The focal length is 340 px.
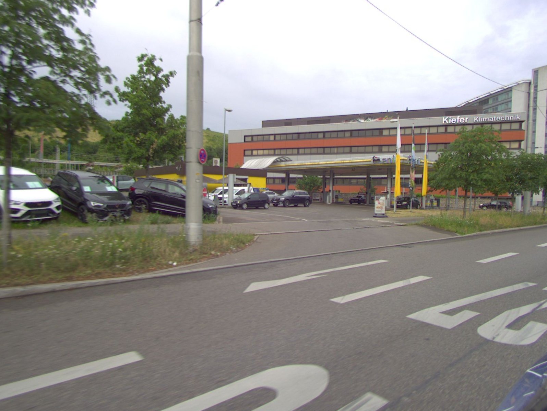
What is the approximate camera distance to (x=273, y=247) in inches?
409

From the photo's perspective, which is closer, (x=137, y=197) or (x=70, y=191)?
(x=70, y=191)

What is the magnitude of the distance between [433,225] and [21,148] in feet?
63.5

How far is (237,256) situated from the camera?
8699 mm

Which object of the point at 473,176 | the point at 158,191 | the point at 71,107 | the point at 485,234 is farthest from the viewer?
the point at 473,176

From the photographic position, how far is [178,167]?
38.6m

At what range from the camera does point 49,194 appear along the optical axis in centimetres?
1193

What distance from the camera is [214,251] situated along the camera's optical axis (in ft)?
29.8

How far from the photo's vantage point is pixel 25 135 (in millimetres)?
7283

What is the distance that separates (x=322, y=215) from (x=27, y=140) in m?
19.1

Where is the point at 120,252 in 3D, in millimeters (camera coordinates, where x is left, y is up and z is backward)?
(3363, -998, -7416)

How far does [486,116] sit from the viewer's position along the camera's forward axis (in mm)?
76690

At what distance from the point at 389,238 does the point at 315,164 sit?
105 feet

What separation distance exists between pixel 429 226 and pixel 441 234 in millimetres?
3068

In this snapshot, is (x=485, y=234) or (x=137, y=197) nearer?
(x=137, y=197)

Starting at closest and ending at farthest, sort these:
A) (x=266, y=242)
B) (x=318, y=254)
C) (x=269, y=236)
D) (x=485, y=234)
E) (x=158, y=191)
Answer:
(x=318, y=254) < (x=266, y=242) < (x=269, y=236) < (x=158, y=191) < (x=485, y=234)

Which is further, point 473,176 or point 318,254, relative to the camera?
point 473,176

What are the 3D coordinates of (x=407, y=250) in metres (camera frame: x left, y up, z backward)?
(-4.27, -1.39, -11.03)

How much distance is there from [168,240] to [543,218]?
1222 inches

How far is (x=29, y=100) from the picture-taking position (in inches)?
250

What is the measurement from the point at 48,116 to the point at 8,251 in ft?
8.92

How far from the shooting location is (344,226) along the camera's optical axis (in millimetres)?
16467

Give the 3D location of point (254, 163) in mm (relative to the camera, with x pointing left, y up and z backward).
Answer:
(2776, 5877, -49965)
